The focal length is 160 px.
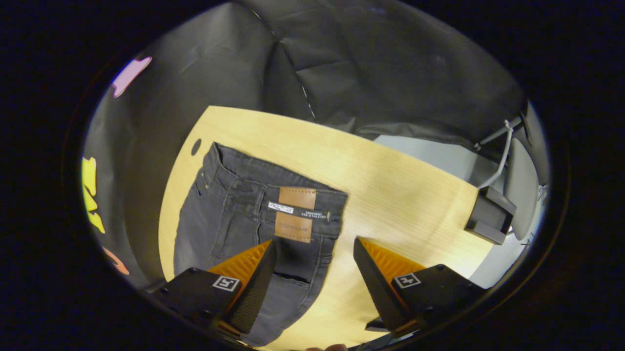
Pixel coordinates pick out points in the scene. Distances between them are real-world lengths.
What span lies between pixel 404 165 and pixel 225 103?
0.583m

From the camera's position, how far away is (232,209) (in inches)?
8.13

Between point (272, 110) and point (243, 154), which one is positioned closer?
point (243, 154)

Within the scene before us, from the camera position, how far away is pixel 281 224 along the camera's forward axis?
0.177m

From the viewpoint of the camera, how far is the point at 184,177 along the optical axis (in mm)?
314

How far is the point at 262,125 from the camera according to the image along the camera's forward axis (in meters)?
0.247

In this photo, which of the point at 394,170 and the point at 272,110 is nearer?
the point at 394,170

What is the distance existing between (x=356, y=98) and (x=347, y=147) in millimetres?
744

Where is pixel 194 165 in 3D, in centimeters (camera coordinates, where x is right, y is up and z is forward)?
(-29.4, 3.9, 30.6)

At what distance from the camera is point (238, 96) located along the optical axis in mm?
460

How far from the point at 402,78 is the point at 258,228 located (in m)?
0.846

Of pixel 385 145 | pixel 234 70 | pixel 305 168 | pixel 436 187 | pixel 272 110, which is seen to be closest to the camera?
pixel 436 187

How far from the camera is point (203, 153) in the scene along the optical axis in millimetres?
298

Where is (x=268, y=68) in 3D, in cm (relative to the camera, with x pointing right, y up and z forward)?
(-18.3, 50.1, 46.8)

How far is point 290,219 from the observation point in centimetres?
17.5

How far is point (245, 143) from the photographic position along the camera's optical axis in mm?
250

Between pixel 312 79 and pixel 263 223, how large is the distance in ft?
2.532
